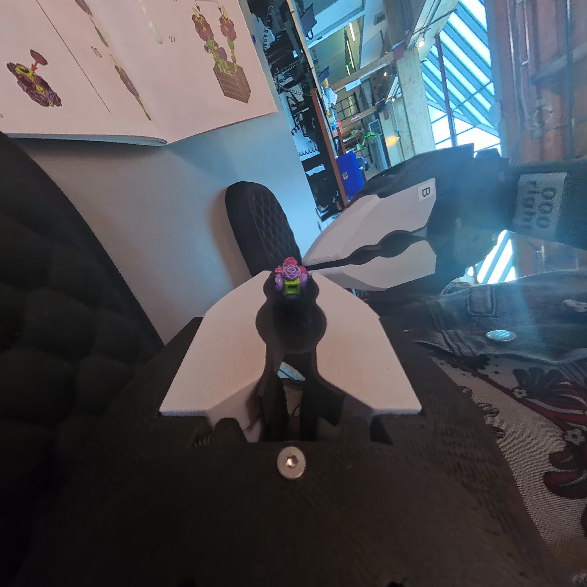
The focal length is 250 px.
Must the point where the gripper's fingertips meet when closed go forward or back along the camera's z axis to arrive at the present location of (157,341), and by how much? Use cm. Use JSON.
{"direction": "back", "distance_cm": 4.9}

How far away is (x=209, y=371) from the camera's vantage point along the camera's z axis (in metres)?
0.07

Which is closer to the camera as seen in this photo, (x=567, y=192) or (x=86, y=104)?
(x=86, y=104)

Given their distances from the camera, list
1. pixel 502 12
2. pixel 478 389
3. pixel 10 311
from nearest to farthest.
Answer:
1. pixel 10 311
2. pixel 478 389
3. pixel 502 12

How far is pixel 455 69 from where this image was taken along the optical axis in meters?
4.75

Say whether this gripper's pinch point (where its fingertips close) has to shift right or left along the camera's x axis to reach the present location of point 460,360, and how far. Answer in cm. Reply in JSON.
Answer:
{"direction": "right", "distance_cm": 12.8}

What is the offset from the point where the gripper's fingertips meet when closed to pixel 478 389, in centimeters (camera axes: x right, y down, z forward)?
(12.2, 7.2, 1.8)

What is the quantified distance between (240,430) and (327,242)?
0.11 metres

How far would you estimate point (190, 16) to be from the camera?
157mm

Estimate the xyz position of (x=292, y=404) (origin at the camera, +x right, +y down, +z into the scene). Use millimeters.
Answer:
(-1, 86, 192)

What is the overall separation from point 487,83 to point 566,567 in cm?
654.7

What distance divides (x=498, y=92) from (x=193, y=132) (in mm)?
4760

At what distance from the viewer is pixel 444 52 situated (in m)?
4.86

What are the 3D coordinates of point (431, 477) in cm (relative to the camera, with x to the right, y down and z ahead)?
(2.6, 3.5, 4.7)

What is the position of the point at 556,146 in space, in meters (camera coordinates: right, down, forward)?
(3.293, -1.837, 3.079)

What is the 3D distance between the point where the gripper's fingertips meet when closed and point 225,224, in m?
0.10

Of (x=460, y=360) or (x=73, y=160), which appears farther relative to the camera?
(x=460, y=360)

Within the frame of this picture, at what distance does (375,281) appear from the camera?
0.501 ft

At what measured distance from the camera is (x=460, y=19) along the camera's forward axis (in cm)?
436.1

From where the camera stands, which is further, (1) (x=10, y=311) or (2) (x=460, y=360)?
(2) (x=460, y=360)

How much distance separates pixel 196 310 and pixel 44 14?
0.14 meters

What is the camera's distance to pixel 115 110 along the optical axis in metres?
0.12

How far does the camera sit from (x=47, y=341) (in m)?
0.06

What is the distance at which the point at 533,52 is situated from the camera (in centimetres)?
294.2

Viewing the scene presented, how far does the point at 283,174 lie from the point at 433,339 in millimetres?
385

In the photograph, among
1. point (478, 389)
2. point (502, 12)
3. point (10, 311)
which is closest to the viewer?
point (10, 311)

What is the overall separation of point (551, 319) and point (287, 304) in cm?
19.8
